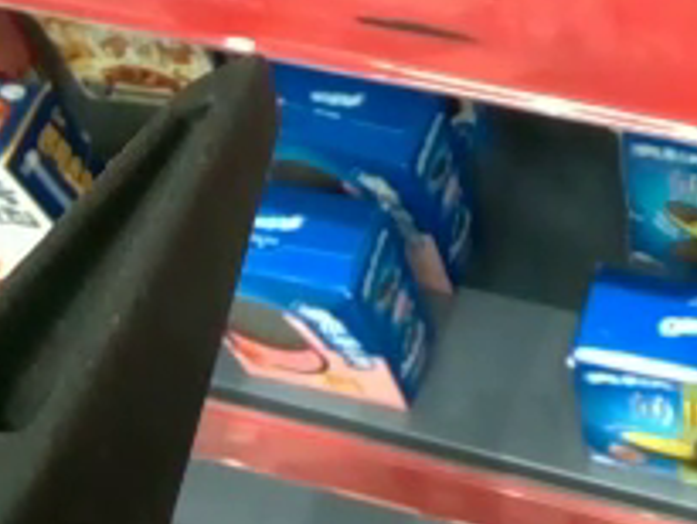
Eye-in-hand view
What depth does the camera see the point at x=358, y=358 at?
Roughly 56.1 cm
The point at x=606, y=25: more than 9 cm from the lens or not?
Yep
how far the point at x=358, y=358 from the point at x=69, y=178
Roughly 17.2 cm
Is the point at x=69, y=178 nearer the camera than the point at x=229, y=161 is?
Nope
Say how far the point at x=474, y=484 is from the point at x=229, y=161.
Roughly 50.1 cm
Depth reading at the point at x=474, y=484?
Roughly 59.3 cm
